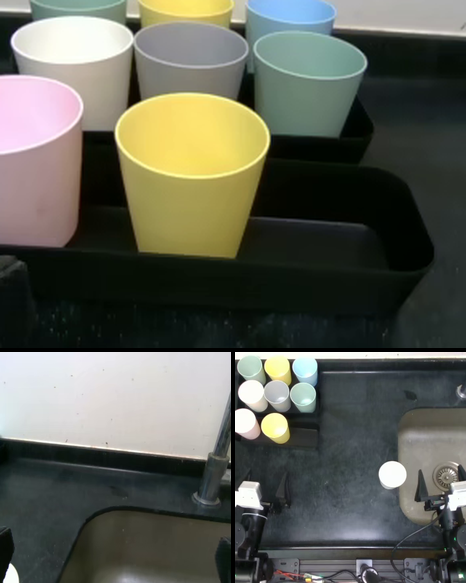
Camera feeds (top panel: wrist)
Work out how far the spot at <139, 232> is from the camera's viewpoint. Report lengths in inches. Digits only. 11.2
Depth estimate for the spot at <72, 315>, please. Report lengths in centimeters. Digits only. 28.0
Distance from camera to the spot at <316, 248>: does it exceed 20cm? yes
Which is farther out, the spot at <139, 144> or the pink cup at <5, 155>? spot at <139, 144>
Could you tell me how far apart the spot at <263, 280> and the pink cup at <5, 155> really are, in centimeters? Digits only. 14.1
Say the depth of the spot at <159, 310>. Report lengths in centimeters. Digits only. 28.7
